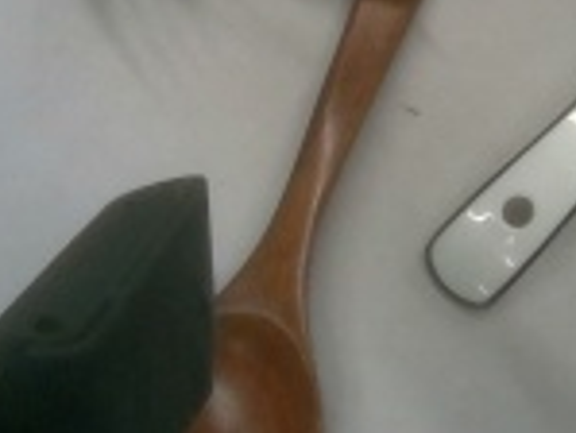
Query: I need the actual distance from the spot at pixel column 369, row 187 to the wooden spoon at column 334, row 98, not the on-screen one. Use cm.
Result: Roughly 2.0 cm in a straight line.
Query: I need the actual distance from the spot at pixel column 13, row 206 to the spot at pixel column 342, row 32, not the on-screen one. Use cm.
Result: Roughly 7.8 cm in a straight line.
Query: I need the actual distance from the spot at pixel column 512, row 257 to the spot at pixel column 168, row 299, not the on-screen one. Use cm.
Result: Roughly 9.4 cm in a straight line.
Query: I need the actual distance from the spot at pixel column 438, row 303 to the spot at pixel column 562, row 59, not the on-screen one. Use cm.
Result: Roughly 5.8 cm in a straight line.
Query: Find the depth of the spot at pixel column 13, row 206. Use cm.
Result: The spot at pixel column 13, row 206 sits about 18.4 cm away.
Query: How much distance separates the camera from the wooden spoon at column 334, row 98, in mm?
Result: 168 mm or so.
